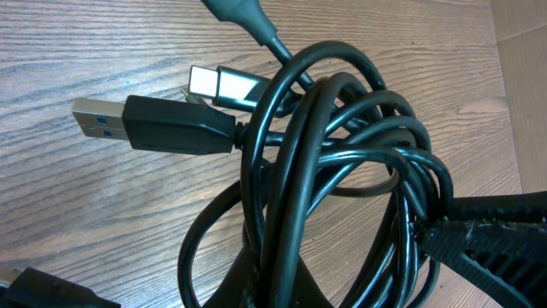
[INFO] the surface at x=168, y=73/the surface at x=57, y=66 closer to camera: surface at x=57, y=66
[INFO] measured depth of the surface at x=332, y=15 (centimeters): 36
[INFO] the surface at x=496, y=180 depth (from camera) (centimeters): 61
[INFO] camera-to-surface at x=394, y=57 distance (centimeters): 43
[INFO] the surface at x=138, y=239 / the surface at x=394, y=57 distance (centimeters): 42
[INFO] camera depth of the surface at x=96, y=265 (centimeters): 20
